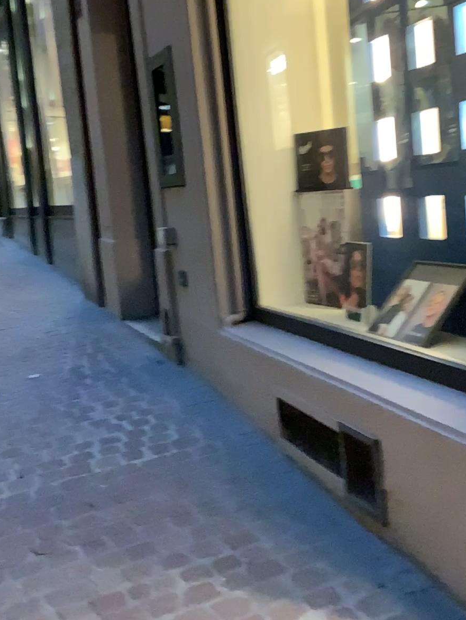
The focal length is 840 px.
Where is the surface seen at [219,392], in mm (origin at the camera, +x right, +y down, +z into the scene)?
(-58, 367, 3803)

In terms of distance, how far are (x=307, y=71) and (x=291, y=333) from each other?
1234 mm

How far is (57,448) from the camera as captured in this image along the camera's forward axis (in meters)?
3.41

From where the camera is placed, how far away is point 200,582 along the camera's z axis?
2.32 metres

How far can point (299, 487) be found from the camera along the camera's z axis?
2836mm

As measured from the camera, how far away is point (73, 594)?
234 centimetres

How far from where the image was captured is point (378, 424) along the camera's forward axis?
2.38 m

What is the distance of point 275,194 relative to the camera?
3660 mm

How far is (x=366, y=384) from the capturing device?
2.47 meters

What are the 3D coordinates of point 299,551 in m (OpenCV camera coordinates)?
(0.19, 0.68, 2.43)

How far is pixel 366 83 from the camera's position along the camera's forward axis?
9.97ft

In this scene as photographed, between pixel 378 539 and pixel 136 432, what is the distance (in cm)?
135

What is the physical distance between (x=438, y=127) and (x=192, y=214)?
145 centimetres

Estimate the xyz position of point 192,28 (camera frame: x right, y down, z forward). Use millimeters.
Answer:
(-176, -1217, 3579)

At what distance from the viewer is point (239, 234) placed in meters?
3.65

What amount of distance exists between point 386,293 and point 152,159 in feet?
5.48
